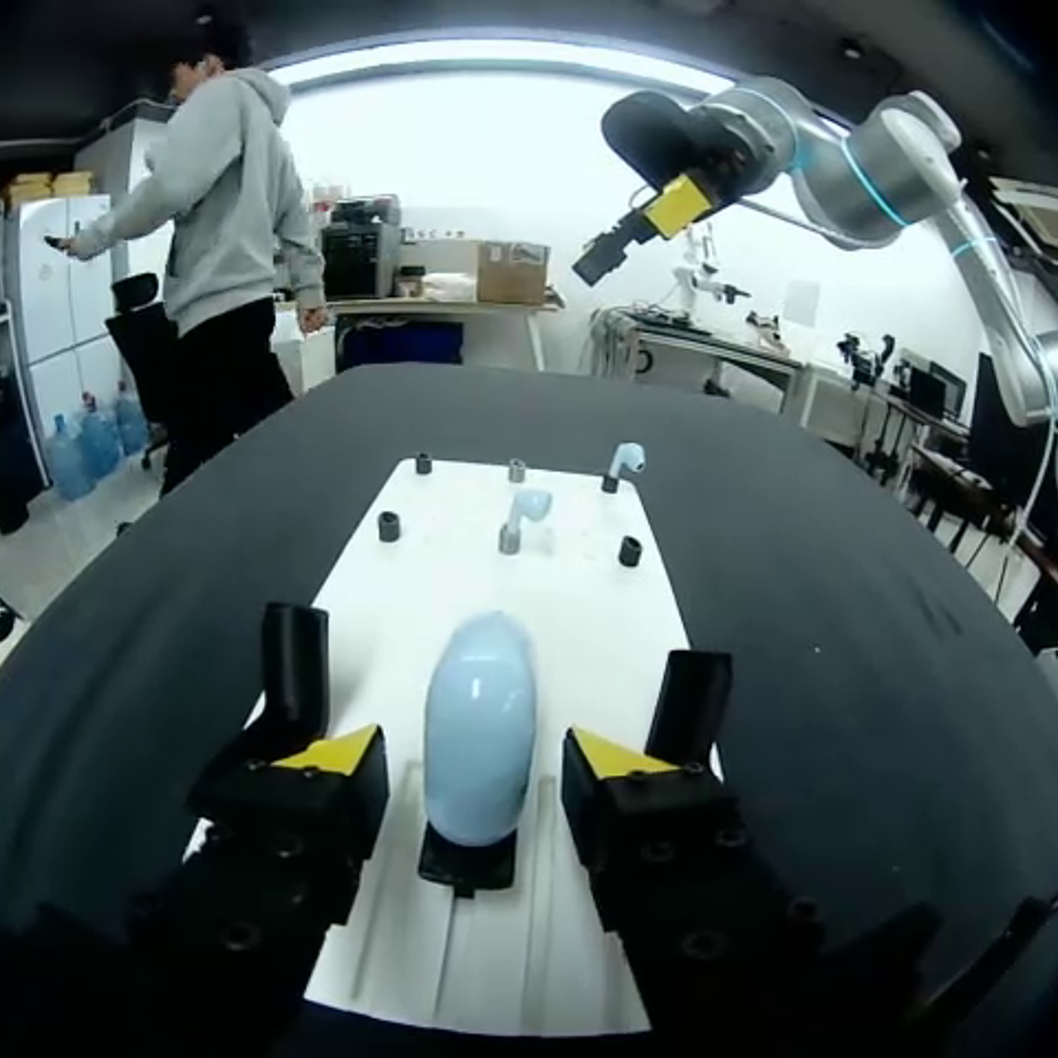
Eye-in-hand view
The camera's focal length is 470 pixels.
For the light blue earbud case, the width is 2.3cm.
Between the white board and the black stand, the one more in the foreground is the black stand.
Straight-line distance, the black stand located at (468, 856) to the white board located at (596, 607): 13.0cm.
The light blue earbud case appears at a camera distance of 8.9cm.
